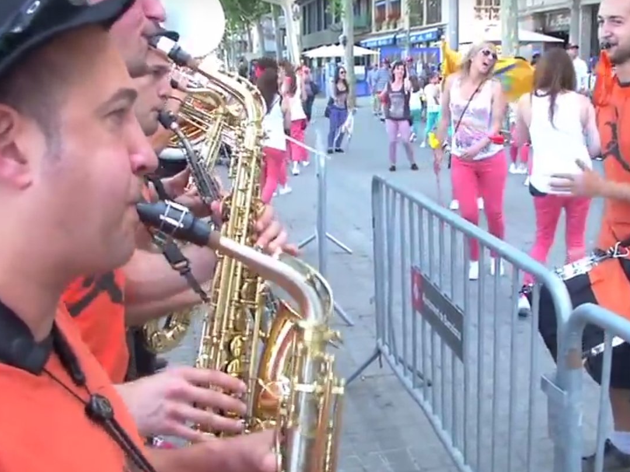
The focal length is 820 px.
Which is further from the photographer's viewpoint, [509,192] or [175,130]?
[509,192]

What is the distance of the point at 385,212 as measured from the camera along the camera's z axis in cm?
461

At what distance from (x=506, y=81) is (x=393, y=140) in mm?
5300

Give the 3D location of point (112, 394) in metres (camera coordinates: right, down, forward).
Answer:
(-0.36, 0.28, 1.43)

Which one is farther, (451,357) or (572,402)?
(451,357)

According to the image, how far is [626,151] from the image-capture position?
3547 mm

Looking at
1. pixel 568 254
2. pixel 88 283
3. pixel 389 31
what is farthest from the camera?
pixel 389 31

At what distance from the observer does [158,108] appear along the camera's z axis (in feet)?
8.68

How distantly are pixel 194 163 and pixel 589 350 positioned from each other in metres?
1.58

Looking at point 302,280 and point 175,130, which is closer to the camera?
point 302,280

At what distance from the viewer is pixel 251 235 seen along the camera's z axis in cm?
303

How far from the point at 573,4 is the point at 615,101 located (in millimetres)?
24903

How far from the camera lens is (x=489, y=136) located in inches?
275

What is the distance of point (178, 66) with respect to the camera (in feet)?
11.1

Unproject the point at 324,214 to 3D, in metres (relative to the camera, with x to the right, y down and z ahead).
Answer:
(0.08, -0.17, 6.33)

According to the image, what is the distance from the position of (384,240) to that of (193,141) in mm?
1421

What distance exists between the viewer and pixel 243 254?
2.08 m

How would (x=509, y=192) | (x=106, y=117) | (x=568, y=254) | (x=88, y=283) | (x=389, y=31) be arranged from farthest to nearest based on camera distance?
(x=389, y=31) → (x=509, y=192) → (x=568, y=254) → (x=88, y=283) → (x=106, y=117)

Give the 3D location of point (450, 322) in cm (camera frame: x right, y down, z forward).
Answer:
(56, 36, 340)

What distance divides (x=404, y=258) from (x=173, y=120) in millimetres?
1665

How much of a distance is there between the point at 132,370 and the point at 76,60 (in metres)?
2.08

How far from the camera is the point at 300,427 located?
6.22 feet

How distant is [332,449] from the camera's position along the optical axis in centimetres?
205
